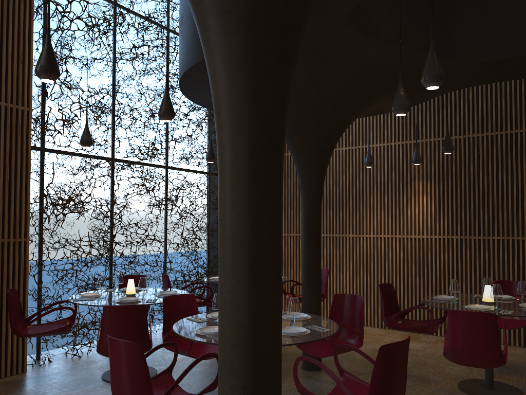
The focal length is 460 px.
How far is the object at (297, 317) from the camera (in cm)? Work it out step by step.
Edge pixels: (282, 317), (311, 316)
Actual size ≈ 31.8 cm
Apparent size = √((311 - 282)² + (317 - 316)²) = 29 px
Depth = focal length · actual size / apparent size = 460 · 31.8 / 29 = 504.4 cm
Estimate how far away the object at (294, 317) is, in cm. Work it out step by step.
Edge pixels: (282, 317), (310, 316)
Actual size ≈ 30.7 cm
Apparent size = √((310 - 282)² + (317 - 316)²) = 28 px
Depth = focal length · actual size / apparent size = 460 · 30.7 / 28 = 504.4 cm
